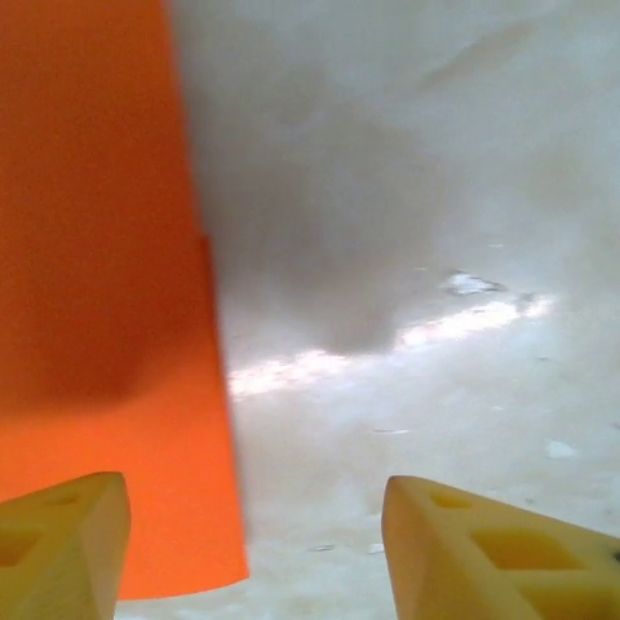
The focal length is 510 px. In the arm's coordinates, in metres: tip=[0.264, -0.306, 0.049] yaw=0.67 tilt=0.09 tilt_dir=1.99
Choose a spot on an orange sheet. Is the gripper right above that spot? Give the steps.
Orange sheet: at (31, 336)
Spot straight below the gripper: (252, 399)
Gap right in the image ≈ -0.052 m
Gap up in the image ≈ 0.018 m
Image right, in the arm's axes = (cos(yaw), sin(yaw)) = (cos(0.67), sin(0.67)) = (0.784, 0.621)
Image up, in the arm's axes = (-sin(yaw), cos(yaw)) = (-0.621, 0.784)
Move = gap right × image right + gap up × image up = -0.052 × (0.784, 0.621) + 0.018 × (-0.621, 0.784) = (-0.052, -0.018) m
New position = tip + move = (0.264, -0.306) + (-0.052, -0.018) = (0.212, -0.324) m
Distance to move = √((-0.052)² + (-0.018)²) = 0.055 m
Lined up (within 0.02 m)? 0.055 ≥ 0.02, so no
